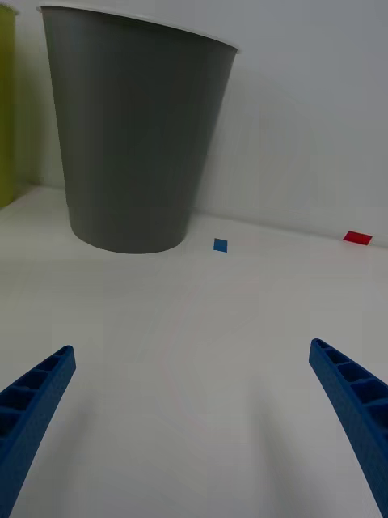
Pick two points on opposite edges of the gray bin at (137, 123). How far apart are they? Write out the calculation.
Physical size ~ 23.1 cm
Edge pixels: (87, 242), (141, 19)
Size in the image = sqrt((141 - 87)**2 + (242 - 19)**2) = 229 px
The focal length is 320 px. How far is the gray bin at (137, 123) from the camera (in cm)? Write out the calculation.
Depth = focal length * physical size / size in the image = 320 * 23.1 / 229 = 32.3 cm
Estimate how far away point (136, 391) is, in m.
0.218
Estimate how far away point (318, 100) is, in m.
0.441
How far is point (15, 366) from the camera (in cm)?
21.8
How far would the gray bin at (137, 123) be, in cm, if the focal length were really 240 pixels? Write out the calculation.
Depth = focal length * physical size / size in the image = 240 * 23.1 / 229 = 24.2 cm
